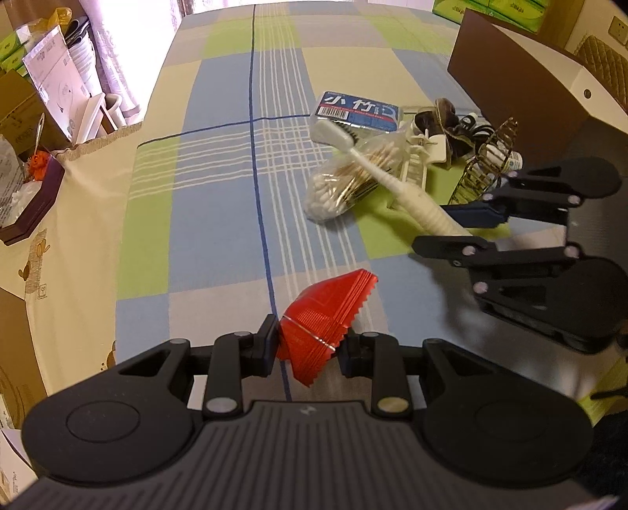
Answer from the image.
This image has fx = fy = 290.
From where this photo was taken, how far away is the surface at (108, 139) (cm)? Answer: About 64.4 cm
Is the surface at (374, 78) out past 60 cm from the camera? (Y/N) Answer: N
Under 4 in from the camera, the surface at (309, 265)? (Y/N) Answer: N
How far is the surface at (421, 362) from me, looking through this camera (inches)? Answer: About 3.6 in
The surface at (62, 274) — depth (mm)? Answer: About 475 mm
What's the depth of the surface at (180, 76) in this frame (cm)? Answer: About 32.0 cm
